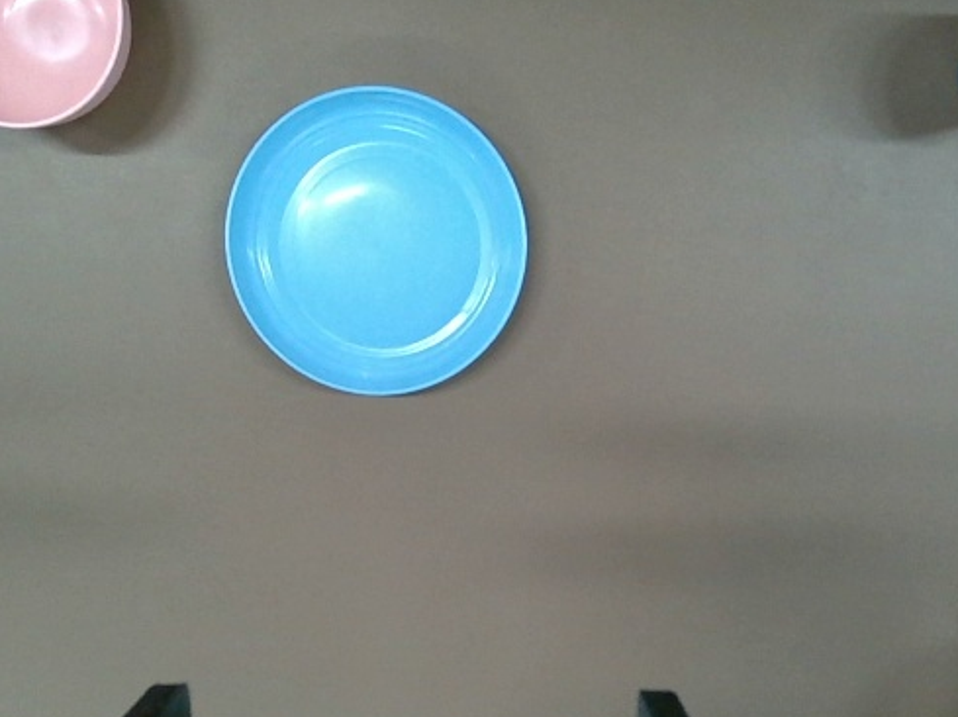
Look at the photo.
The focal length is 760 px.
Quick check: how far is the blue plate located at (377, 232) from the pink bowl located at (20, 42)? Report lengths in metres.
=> Somewhere around 0.254 metres.
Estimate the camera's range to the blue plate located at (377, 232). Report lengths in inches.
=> Approximately 20.4 inches.
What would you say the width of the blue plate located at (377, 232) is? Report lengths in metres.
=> Close to 0.200 metres.
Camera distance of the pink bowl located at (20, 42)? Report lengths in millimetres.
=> 480 millimetres from the camera.
